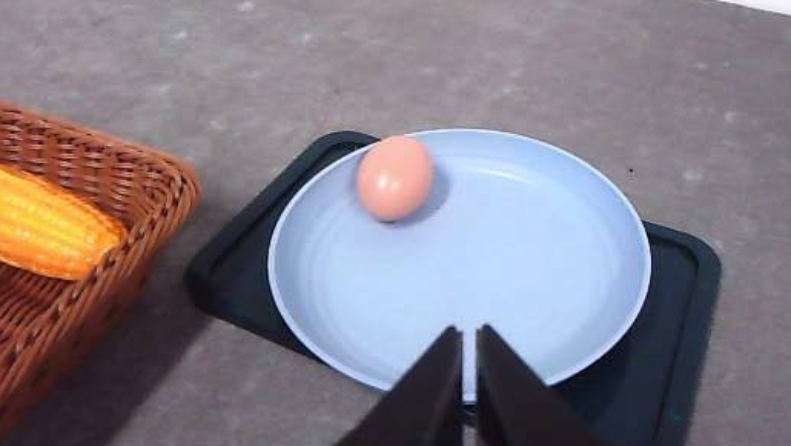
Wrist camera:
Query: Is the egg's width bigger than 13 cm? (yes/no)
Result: no
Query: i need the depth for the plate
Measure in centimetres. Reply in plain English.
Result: Estimated at 38.3 cm.
